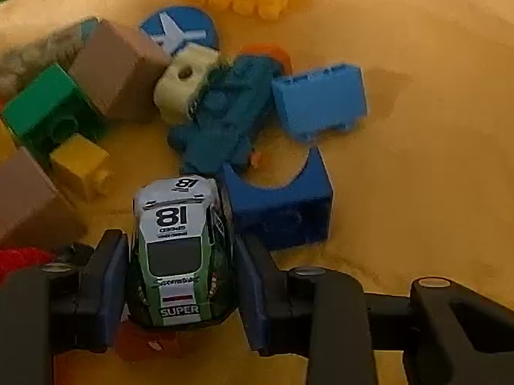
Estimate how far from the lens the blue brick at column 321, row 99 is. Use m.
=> 0.208
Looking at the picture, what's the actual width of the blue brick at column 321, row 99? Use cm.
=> 2.3
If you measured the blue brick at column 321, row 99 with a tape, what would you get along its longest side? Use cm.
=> 3.4
